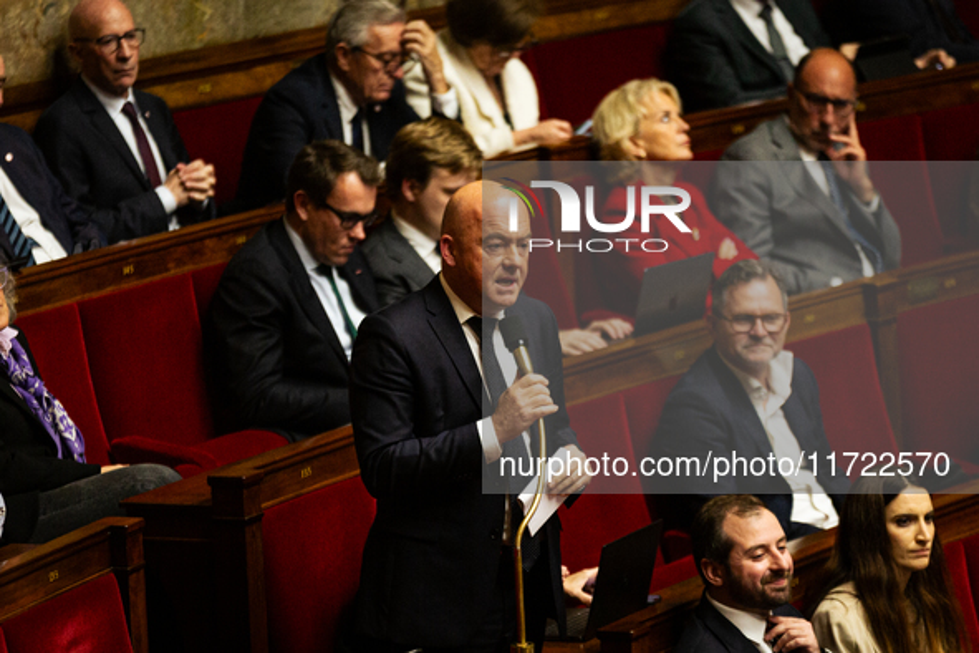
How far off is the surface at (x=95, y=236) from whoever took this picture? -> 4.87 meters
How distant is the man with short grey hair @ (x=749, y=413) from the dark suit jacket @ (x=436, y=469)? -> 1.23 meters
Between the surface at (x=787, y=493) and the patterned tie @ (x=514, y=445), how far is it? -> 1.06 meters
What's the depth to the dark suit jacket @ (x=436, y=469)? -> 3.36 meters
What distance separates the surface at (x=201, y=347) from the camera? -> 4.70 meters
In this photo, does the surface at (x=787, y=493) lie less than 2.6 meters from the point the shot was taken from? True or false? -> false
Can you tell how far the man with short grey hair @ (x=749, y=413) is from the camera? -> 4.41 meters
